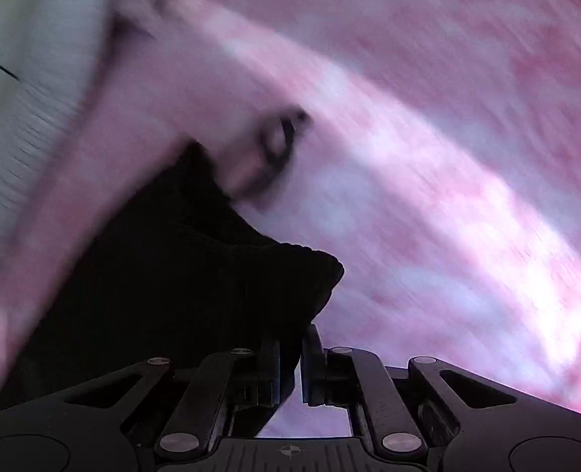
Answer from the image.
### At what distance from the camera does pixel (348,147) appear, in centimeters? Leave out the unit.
30.7

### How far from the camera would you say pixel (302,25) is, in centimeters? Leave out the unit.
40.7

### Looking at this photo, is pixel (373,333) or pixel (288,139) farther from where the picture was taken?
pixel (288,139)

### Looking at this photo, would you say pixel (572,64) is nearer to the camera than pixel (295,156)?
Yes

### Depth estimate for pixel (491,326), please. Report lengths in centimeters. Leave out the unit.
20.2

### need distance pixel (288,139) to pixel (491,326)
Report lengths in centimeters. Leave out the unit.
23.8

